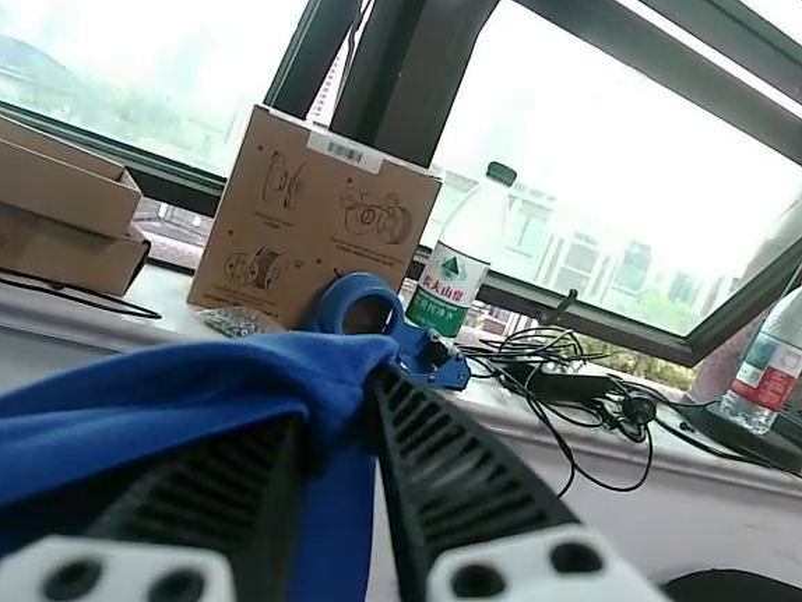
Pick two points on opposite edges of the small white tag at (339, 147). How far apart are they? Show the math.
Actual span ≈ 6.8 cm
Opposite edges: (309, 136), (380, 164)
Span in the image = sqrt((380 - 309)^2 + (164 - 136)^2) = 76 px
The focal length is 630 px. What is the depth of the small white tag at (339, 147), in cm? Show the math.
Depth = focal length * actual span / span in the image = 630 * 6.8 / 76 = 56.4 cm
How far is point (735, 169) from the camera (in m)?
1.111
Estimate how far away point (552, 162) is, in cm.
100.6
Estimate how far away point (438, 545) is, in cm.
8.2
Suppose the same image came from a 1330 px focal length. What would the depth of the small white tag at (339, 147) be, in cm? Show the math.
Depth = focal length * actual span / span in the image = 1330 * 6.8 / 76 = 119.0 cm
